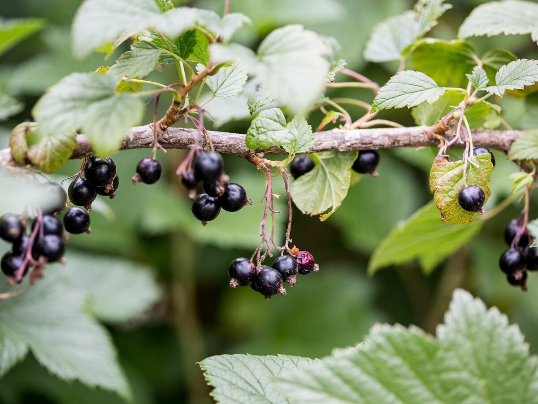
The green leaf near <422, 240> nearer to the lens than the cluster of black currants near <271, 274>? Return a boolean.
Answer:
False
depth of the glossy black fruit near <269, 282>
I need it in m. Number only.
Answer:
0.252
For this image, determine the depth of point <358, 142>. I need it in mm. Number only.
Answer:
270
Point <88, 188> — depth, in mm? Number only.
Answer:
247
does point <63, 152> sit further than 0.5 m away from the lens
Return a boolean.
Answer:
False
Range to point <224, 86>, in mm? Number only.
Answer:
264
